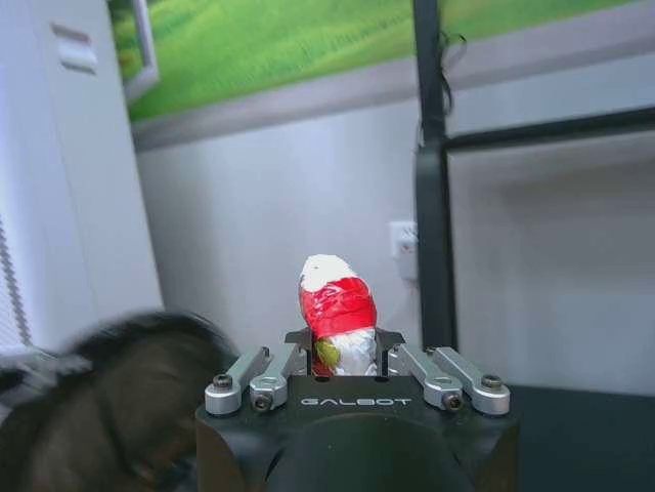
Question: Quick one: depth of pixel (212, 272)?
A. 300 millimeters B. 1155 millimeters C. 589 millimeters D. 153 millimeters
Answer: B

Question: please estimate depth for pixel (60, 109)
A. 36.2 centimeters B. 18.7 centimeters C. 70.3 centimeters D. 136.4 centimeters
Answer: C

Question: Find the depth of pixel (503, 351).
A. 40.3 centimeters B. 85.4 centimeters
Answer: B

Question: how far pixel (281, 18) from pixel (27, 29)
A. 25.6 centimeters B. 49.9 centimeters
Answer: B

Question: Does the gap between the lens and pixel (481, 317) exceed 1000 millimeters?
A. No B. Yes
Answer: A

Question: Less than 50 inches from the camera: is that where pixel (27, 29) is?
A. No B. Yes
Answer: B

